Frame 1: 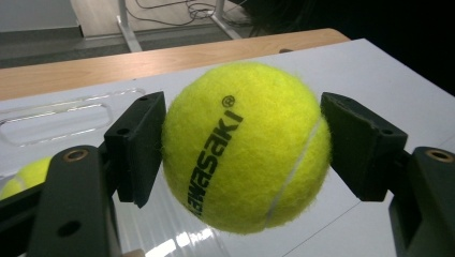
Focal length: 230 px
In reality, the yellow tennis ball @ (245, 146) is 55 millimetres wide.
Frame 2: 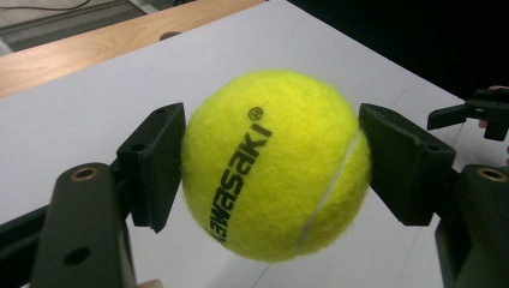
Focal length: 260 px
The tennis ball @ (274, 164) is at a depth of 61 millimetres.
